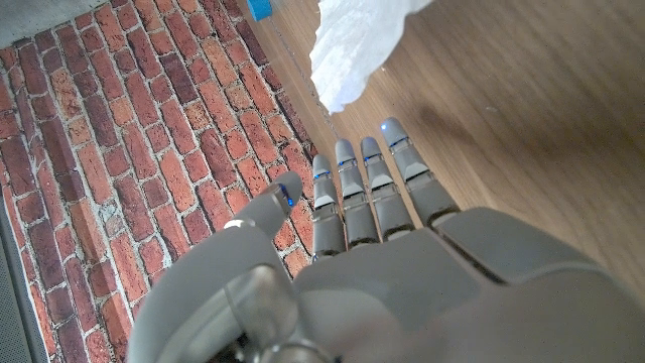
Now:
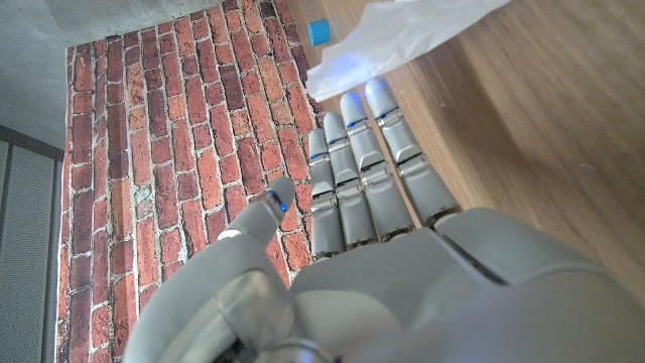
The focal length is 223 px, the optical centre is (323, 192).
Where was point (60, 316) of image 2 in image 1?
[51, 351]
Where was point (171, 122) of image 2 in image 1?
[120, 128]
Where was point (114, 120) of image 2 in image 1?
[51, 138]
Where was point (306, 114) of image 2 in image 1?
[265, 94]
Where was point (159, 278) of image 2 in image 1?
[148, 289]
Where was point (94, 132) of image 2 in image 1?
[31, 156]
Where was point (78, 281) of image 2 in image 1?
[59, 314]
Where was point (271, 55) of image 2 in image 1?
[215, 36]
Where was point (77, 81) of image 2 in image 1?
out of view
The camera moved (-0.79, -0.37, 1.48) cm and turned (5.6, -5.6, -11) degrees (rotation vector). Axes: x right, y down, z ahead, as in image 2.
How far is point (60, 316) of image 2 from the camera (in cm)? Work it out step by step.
In image 1: (51, 351)
Lens distortion: small, but non-square pixels can throw off triangulation
Depth ≈ 59.5 cm
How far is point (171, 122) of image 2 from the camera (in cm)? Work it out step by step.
In image 1: (120, 128)
Lens distortion: small
Without the rotation = (120, 128) rotated by (-5.6, 5.6, 11) degrees = (173, 123)
Shift in x = 173 − 171 = 2 px, too small to triangulate
Depth ≈ 74.6 cm
